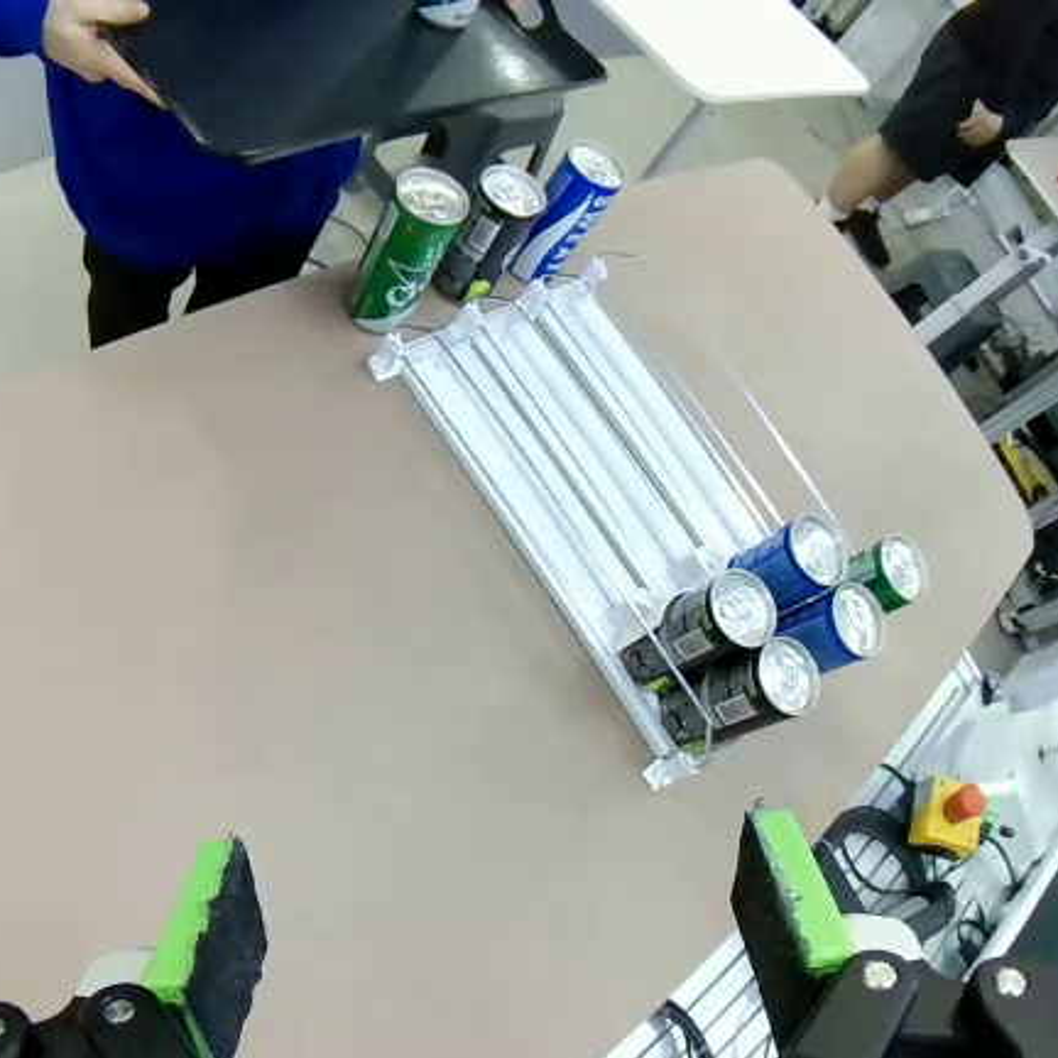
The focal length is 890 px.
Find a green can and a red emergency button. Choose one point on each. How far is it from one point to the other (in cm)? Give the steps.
Green can: pixel (417, 226), depth ≈ 55.7 cm
Red emergency button: pixel (966, 806), depth ≈ 79.3 cm
Offset across the image ≈ 73.5 cm
Depth offset = 79.3 - 55.7 = 23.6 cm
Distance = √(offset across the image² + depth offset²) = √(73.5² + 23.6²) = 77.2 cm
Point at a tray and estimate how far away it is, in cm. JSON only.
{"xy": [270, 79], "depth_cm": 52.0}
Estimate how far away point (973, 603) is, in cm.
83.1
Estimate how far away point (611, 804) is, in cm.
60.1
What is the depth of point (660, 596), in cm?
66.6
